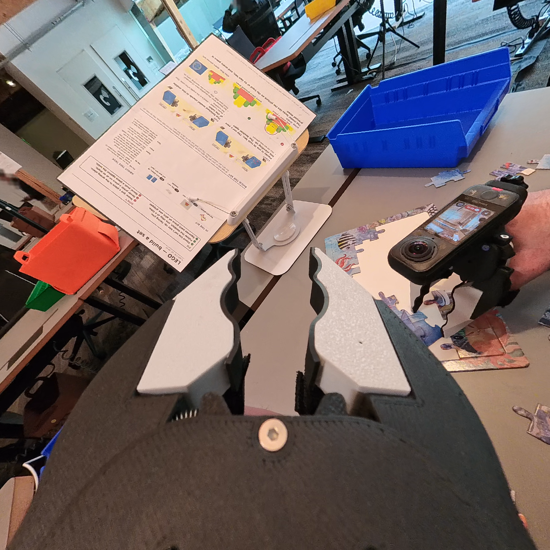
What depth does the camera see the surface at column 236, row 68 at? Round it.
0.49 metres.
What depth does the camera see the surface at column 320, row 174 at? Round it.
0.68 metres.
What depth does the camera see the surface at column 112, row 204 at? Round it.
0.42 metres.
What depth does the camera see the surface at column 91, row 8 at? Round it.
4.97 metres.
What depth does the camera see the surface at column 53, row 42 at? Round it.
4.66 metres.
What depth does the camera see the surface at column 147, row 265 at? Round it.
2.76 metres.
